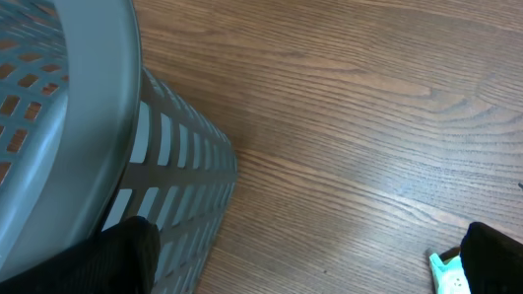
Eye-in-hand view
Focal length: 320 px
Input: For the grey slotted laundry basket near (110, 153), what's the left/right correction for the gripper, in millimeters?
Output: 50 mm left
